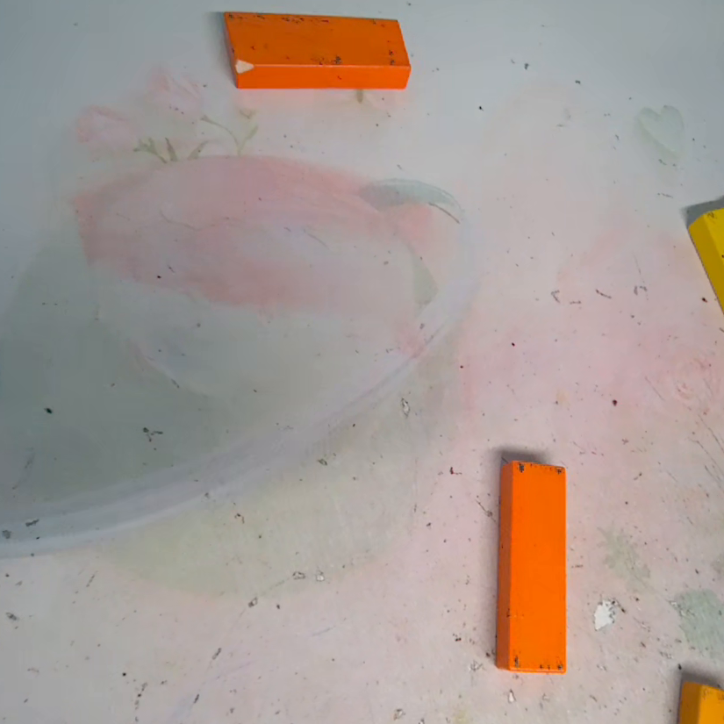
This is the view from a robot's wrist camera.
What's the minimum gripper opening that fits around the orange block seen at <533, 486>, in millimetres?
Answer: 31 millimetres
